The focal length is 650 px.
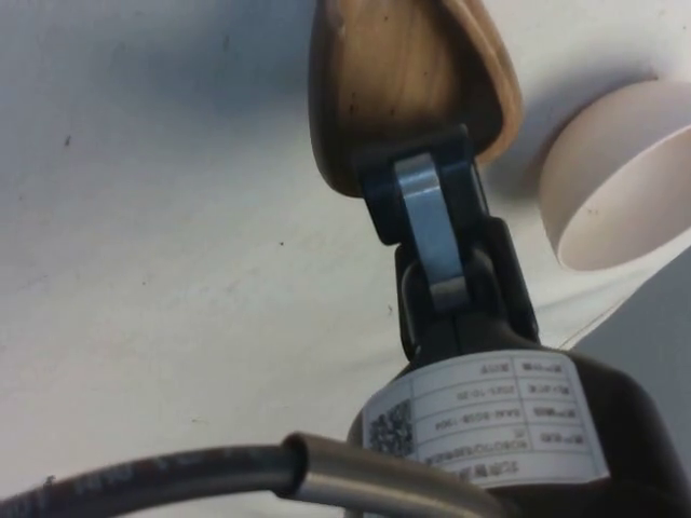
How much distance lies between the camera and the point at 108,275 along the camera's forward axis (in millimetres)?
314

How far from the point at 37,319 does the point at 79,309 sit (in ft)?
0.064

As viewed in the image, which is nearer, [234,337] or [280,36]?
[280,36]

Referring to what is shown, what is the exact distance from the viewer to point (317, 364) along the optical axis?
0.472m

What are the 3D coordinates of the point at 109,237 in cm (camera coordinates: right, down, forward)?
(-10.6, -1.5, 29.5)

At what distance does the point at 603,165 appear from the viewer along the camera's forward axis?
0.308m

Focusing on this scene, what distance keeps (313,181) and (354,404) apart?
0.945 feet

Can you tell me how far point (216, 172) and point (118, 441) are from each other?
25.0cm

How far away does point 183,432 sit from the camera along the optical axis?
476 millimetres

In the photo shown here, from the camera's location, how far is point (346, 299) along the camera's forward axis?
0.414 meters

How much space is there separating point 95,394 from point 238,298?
10.8cm

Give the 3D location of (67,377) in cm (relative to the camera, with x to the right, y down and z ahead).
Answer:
(-15.5, 5.9, 36.7)

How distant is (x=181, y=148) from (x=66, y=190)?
48mm

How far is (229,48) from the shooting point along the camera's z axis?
241 mm

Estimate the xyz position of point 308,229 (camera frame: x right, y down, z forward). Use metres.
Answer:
(-0.021, -0.022, 0.342)

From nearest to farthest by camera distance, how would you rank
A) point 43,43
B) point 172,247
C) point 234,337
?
point 43,43
point 172,247
point 234,337

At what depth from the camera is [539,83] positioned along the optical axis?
31.9 centimetres

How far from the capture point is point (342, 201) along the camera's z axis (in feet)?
1.100

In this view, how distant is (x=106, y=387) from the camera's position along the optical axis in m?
0.391

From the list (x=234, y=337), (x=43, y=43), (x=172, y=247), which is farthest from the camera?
(x=234, y=337)

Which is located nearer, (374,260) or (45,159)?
(45,159)

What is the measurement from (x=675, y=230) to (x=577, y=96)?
10.9 cm
